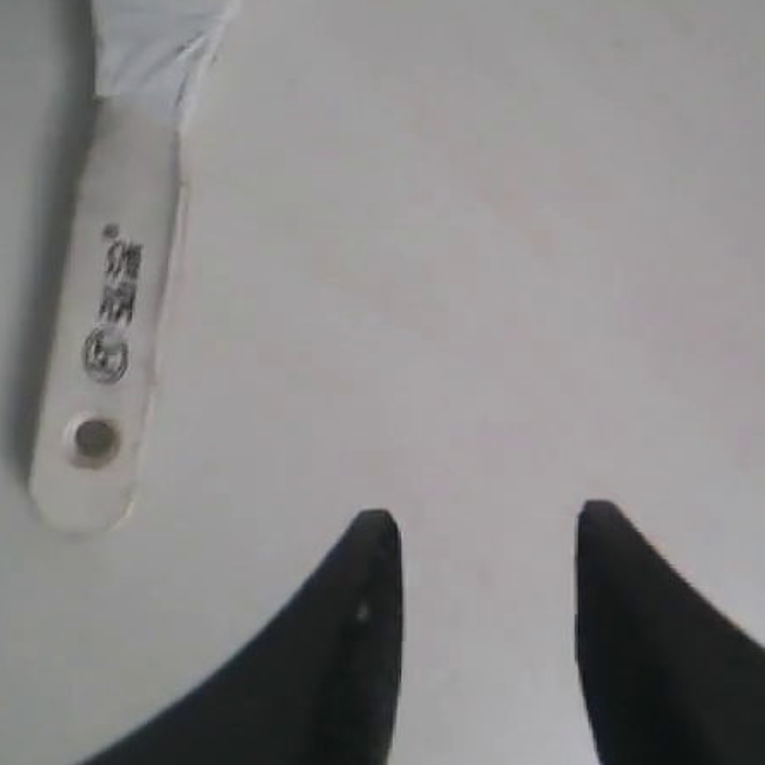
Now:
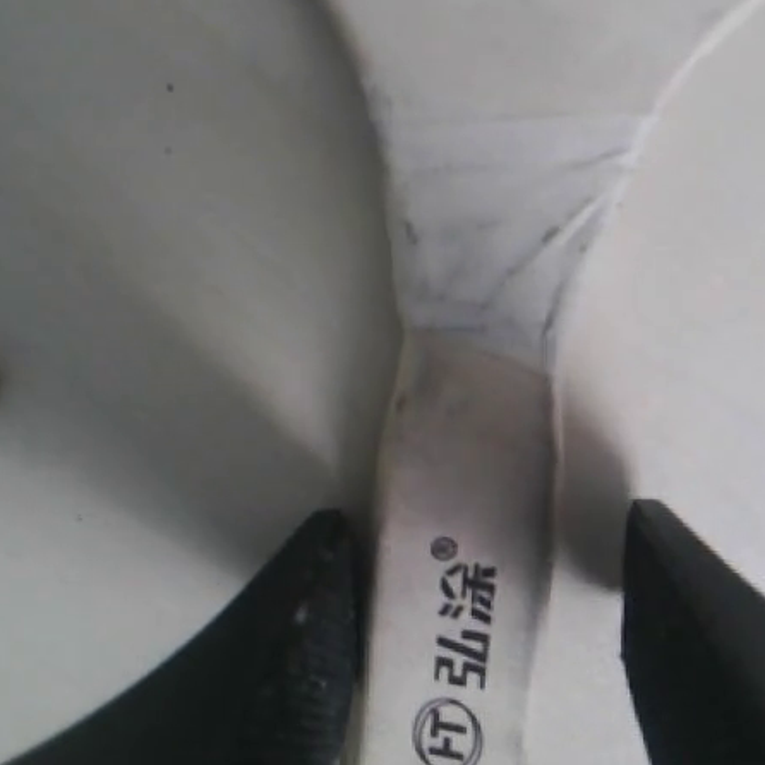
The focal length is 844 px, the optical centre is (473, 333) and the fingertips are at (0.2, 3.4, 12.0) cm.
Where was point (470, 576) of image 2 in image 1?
[126, 249]
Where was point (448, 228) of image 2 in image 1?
[122, 40]
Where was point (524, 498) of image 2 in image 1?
[160, 204]
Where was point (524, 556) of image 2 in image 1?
[158, 242]
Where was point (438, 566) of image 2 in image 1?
[107, 242]
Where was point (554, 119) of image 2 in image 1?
out of view
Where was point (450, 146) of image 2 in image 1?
out of view
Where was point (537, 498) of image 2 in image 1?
[168, 206]
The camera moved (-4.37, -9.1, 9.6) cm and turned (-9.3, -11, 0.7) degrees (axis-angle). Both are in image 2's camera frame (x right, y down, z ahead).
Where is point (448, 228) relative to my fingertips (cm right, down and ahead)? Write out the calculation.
Same point in image 1: (122, 40)
Lens distortion: small
With the camera's turn undone = (122, 40) rotated by (9.3, 11, -0.7) degrees = (278, -97)
Parallax in y = -97 - 228 = -325 px
Pixels from centre = -97 - 333 = -430 px
Depth = (focal length * move down - pixels from centre * move ahead) / parallax = (844 * (-9.1) - (-430) * 9.6) / (-325) = (-7680.4 - (-4128)) / (-325) = -3552.4 / (-325) = 10.9 cm
Right of the camera = (x - centre x) * depth / focal length = (448 - 473) * 10.9 / 844 = -0.3 cm
Down from the camera = (y - centre y) * depth / focal length = (228 - 333) * 10.9 / 844 = -1.4 cm
From the fingertips = (right, down, depth) - fingertips = (-0.3, -1.4, 10.9) - (0.2, 3.4, 12.0) = (-0.5, -4.8, -1.1) cm
If I closed now, would that point be between the fingertips? no
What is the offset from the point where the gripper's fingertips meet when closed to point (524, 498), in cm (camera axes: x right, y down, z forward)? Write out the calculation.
Same point in image 1: (160, 204)
Lens distortion: small
With the camera's turn undone = (160, 204) rotated by (9.3, 11, -0.7) degrees = (324, 72)
Parallax in y = 72 - 498 = -426 px
Pixels from centre = 72 - 333 = -261 px
Depth = (focal length * move down - pixels from centre * move ahead) / parallax = (844 * (-9.1) - (-261) * 9.6) / (-426) = (-7680.4 - (-2505.6)) / (-426) = -5174.8 / (-426) = 12.1 cm
Right of the camera = (x - centre x) * depth / focal length = (524 - 473) * 12.1 / 844 = 0.7 cm
Down from the camera = (y - centre y) * depth / focal length = (498 - 333) * 12.1 / 844 = 2.4 cm
From the fingertips = (right, down, depth) - fingertips = (0.7, 2.4, 12.1) - (0.2, 3.4, 12.0) = (0.5, -1.0, 0.1) cm
If I closed now, would that point be between the fingertips? yes
